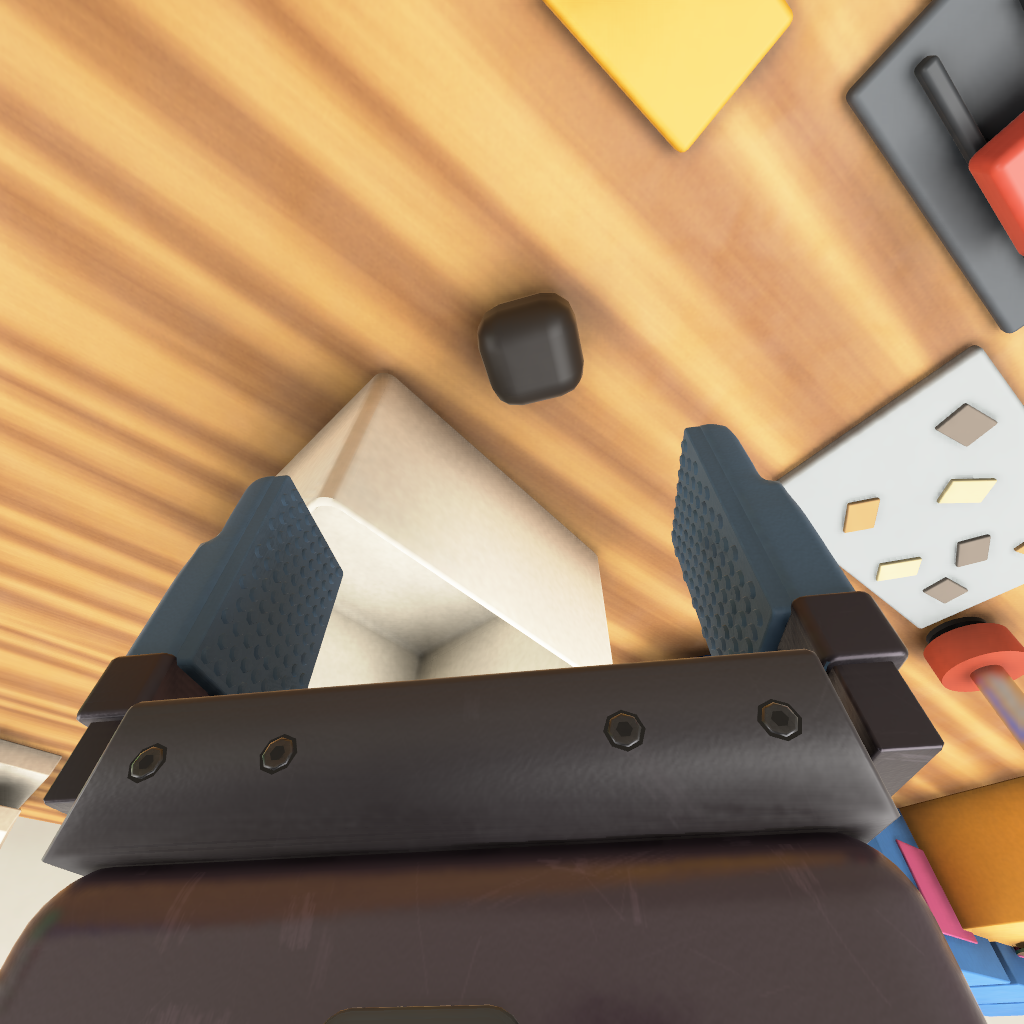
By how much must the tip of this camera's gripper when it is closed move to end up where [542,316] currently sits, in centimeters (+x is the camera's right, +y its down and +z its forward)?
(1.9, -8.6, 8.9)

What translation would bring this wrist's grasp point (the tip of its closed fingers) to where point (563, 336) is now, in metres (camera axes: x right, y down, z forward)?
(0.028, -0.078, 0.092)

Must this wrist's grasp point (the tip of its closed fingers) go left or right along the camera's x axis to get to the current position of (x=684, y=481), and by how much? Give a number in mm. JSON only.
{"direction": "right", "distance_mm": 45}

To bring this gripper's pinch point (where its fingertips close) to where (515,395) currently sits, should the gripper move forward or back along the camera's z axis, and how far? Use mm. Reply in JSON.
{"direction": "forward", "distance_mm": 111}

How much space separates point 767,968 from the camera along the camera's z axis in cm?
4.2

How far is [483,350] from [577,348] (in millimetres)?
44

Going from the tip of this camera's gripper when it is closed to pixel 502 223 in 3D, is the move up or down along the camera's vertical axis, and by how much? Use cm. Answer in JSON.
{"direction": "up", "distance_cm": 12.9}

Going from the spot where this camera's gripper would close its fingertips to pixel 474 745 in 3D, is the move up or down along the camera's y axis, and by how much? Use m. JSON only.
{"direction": "down", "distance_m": 0.029}

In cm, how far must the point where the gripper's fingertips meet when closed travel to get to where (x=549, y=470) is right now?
18.8

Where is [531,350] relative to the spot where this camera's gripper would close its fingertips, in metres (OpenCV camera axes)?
(0.014, -0.073, 0.095)

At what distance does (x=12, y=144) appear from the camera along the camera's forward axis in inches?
8.24

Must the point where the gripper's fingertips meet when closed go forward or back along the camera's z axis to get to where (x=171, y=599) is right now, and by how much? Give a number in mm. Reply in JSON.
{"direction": "back", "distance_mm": 36}

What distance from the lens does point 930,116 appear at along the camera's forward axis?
0.623 ft

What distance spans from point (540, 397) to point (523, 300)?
0.045 metres

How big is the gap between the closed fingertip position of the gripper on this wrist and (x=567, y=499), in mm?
204

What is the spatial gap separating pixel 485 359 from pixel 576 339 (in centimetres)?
4.3

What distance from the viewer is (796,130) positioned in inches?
7.87

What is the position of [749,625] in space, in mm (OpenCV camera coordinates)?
(41, 19, 85)

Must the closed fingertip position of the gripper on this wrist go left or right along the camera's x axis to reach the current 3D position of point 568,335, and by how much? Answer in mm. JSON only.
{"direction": "right", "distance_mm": 31}

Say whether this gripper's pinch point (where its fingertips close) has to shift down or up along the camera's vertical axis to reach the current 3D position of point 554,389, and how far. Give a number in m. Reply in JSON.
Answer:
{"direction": "up", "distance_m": 0.058}
